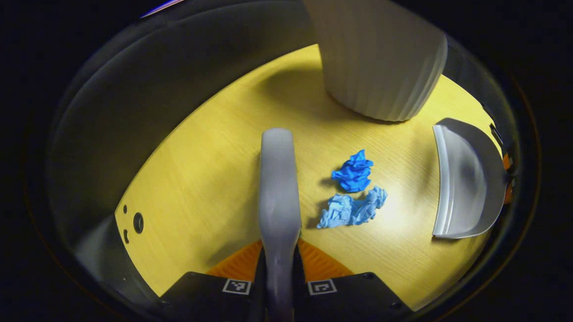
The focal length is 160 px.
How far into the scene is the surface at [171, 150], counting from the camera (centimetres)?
27.6
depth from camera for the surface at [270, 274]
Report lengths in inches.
3.4
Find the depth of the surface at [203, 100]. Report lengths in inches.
13.3
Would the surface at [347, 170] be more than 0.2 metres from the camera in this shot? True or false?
false
